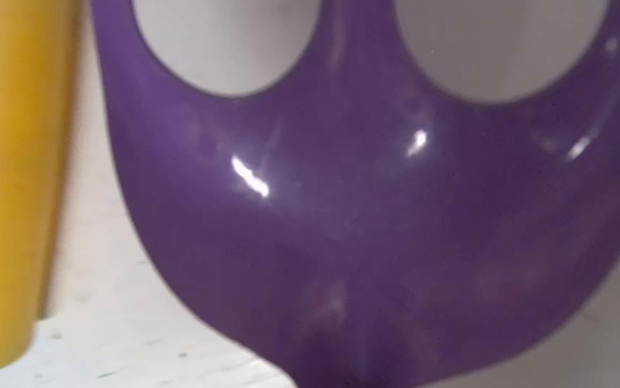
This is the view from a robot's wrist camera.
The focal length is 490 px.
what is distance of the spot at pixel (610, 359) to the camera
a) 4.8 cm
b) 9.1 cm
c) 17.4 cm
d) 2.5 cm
b)
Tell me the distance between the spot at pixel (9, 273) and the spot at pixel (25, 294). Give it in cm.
0.8 cm
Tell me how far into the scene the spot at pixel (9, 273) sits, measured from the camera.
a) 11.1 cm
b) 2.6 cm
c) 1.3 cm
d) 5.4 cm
a)
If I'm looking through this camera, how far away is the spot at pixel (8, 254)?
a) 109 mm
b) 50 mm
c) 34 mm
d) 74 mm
a)
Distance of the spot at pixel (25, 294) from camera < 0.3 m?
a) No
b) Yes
b)
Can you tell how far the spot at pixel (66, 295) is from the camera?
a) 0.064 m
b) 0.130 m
b)
